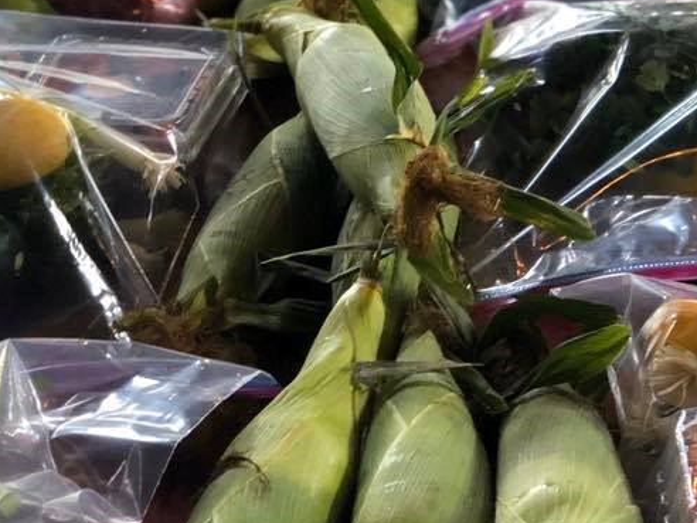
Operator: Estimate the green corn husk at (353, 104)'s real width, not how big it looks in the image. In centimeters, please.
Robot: roughly 6.9 cm
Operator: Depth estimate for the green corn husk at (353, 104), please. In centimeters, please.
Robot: roughly 161.2 cm
